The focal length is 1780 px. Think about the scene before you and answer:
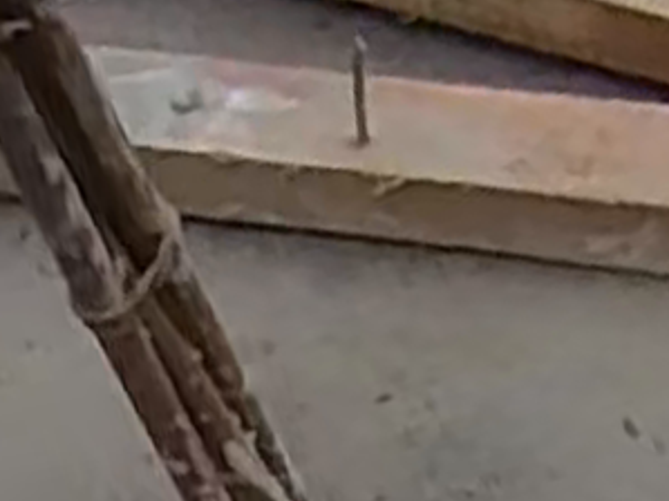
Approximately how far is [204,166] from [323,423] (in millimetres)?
113

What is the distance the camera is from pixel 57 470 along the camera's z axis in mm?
645

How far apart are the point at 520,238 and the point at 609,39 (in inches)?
3.92

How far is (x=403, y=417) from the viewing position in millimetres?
640

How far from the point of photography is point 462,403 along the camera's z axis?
641 millimetres

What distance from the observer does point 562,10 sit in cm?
71.5

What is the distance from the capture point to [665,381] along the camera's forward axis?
0.635 m

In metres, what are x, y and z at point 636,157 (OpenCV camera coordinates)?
(0.112, -0.035, 0.656)

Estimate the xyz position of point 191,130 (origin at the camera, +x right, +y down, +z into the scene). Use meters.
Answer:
(-0.056, -0.047, 0.701)

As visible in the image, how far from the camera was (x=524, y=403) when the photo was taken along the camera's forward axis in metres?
0.635

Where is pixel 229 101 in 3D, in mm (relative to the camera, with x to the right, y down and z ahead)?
(-42, -59, 711)

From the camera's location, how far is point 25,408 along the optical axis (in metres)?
0.670

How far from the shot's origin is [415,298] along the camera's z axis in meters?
0.682

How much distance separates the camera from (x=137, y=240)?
1.083ft
